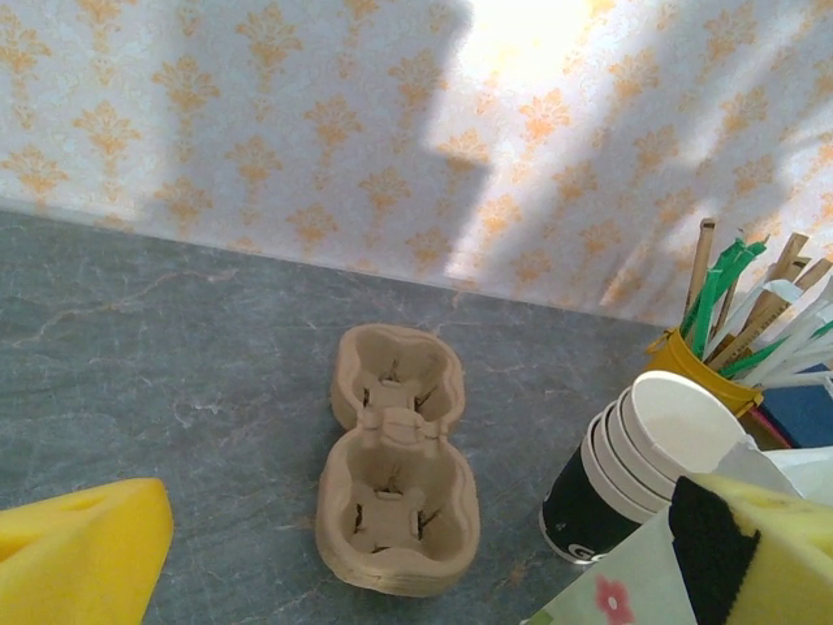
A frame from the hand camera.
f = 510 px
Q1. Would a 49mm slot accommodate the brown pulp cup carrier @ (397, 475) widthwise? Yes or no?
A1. no

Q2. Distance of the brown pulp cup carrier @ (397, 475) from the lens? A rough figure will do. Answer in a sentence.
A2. From the lens, the brown pulp cup carrier @ (397, 475) is about 378mm away.

